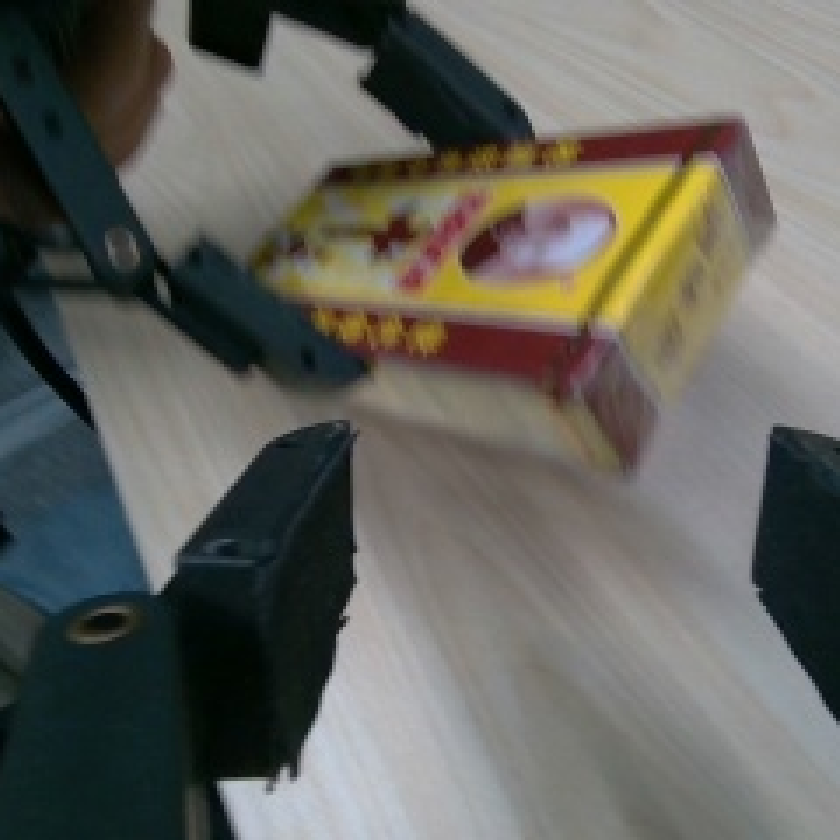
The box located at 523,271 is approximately 8 cm in width.
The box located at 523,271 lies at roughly 13 cm from the camera.
